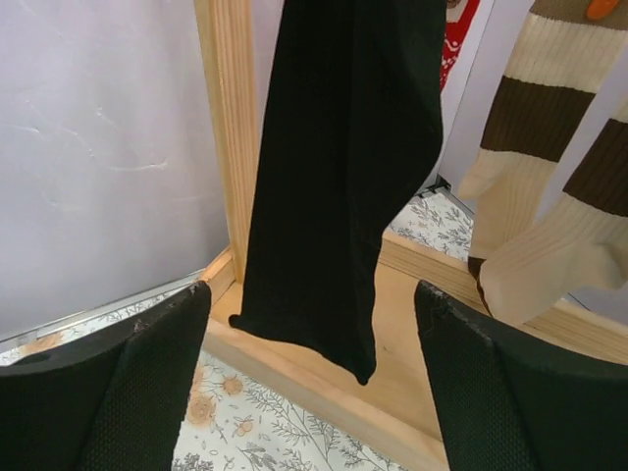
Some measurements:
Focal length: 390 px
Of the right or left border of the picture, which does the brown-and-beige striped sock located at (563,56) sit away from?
left
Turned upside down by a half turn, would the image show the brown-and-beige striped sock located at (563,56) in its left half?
yes
